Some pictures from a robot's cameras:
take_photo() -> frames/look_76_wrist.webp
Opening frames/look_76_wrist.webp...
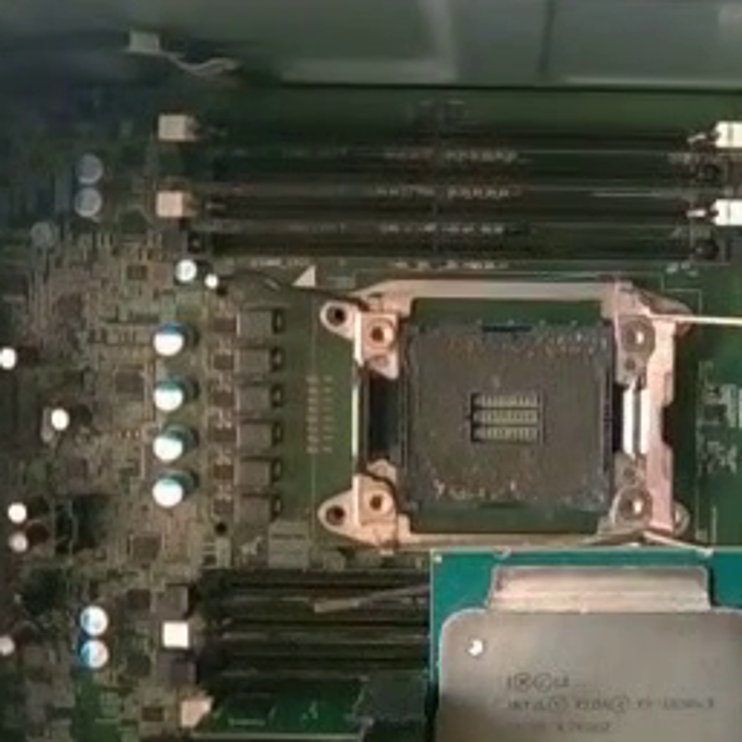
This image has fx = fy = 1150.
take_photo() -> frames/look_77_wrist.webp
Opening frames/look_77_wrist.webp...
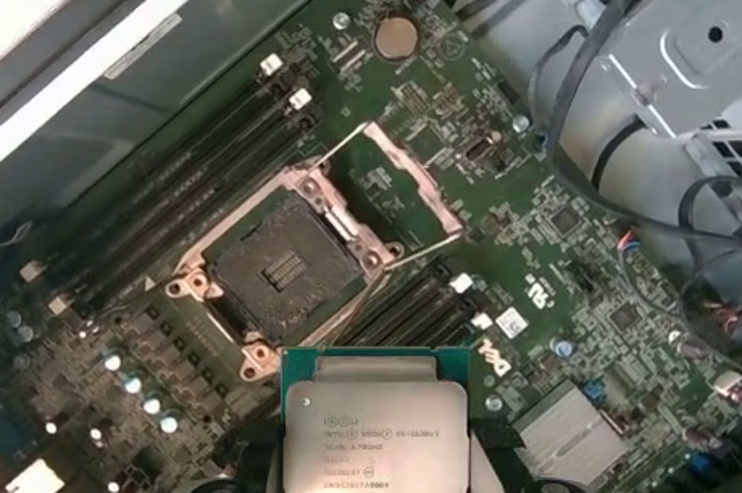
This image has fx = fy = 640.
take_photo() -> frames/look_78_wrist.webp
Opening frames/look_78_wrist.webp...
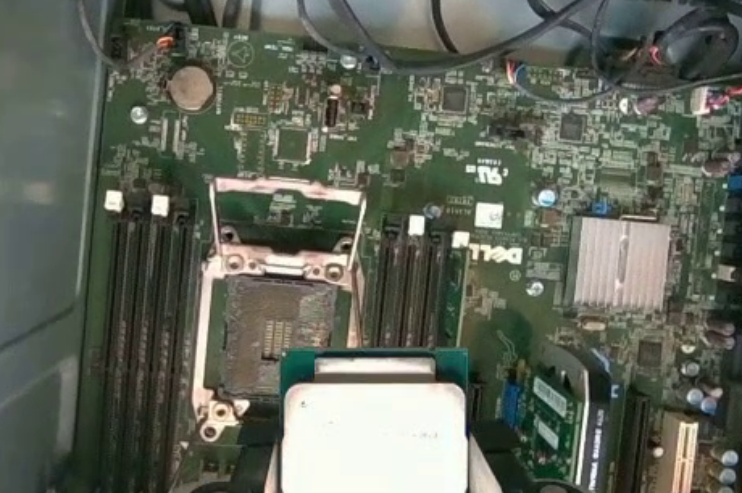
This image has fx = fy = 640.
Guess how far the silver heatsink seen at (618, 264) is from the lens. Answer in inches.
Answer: 12.0
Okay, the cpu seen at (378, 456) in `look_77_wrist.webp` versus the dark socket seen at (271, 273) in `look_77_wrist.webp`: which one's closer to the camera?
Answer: cpu
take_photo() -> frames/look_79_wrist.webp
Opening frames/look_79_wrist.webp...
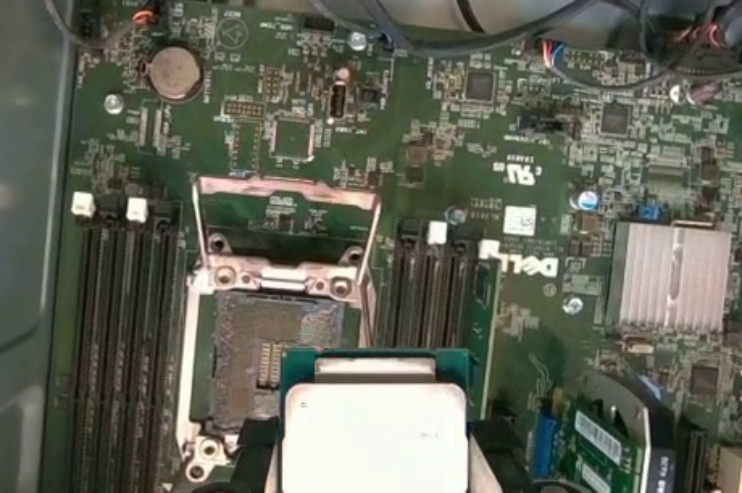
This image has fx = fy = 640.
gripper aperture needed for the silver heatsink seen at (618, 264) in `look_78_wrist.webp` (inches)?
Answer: 1.9
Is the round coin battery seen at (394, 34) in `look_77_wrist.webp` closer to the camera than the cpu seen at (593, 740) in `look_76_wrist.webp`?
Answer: No.
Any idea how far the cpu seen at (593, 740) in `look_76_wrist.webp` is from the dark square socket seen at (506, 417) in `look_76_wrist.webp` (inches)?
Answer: 7.0
